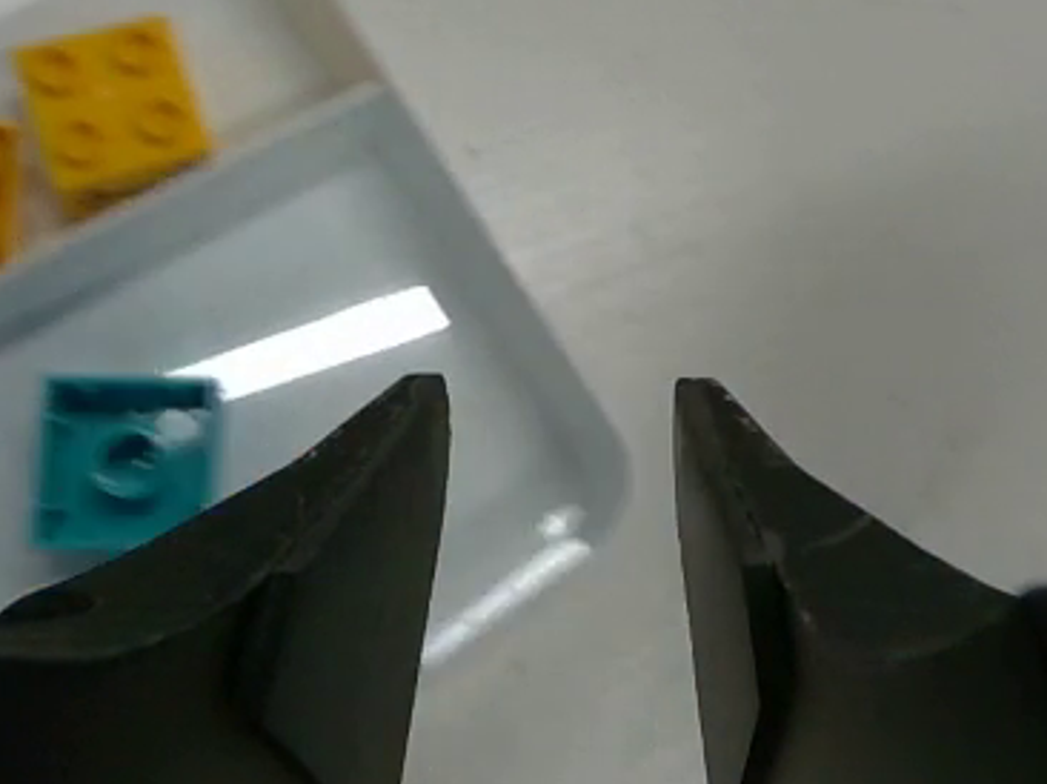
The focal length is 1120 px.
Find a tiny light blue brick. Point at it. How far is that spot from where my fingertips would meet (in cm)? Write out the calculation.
Where the fingertips would meet: at (574, 401), depth ≈ 14.9 cm
Tiny light blue brick: at (127, 442), depth ≈ 20.8 cm
Forward = object depth − fingertip depth = 20.8 − 14.9 = 5.9 cm
Right of the fingertips ≈ -8.6 cm
Down from the fingertips ≈ 1.4 cm
Total distance = √(forward² + right² + down²) = √(5.9² + (-8.6)² + 1.4²) = 10.5 cm
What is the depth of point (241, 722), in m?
0.068
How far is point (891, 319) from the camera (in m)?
0.283
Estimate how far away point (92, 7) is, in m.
0.246
